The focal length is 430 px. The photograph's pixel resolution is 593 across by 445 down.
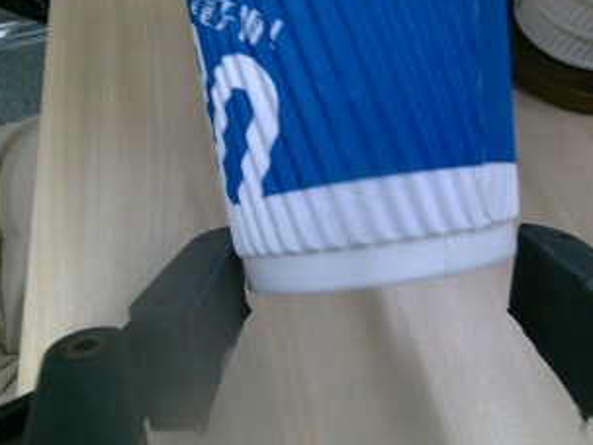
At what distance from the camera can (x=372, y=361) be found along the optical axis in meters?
0.156

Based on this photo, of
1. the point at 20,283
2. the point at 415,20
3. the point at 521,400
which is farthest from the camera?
the point at 20,283

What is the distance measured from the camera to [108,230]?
19.5 cm

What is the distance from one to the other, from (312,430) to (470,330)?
6.9 centimetres

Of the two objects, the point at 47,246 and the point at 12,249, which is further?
the point at 12,249

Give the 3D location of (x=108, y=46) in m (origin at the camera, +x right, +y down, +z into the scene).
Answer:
(-0.103, -0.097, 0.247)

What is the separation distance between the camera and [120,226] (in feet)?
0.641

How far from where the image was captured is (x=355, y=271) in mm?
79

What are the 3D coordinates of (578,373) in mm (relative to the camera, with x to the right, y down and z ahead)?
(49, 26, 69)

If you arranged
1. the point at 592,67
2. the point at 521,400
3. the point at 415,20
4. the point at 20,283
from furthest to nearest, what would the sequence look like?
the point at 20,283 → the point at 592,67 → the point at 521,400 → the point at 415,20

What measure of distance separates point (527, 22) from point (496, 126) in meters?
0.159

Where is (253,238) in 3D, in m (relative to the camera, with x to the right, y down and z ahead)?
(-0.008, 0.003, 0.087)

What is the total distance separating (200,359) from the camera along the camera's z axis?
7.4 cm

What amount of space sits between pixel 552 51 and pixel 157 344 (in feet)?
0.684

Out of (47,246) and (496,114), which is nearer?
(496,114)

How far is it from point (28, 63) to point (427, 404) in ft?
4.577

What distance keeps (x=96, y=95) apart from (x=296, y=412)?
0.610 feet

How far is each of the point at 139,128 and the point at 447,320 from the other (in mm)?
169

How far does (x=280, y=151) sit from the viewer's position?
0.257 ft

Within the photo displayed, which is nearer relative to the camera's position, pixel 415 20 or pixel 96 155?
pixel 415 20

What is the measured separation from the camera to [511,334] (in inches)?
6.02

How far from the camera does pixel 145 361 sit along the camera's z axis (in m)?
0.072

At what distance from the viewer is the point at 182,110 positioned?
219 mm
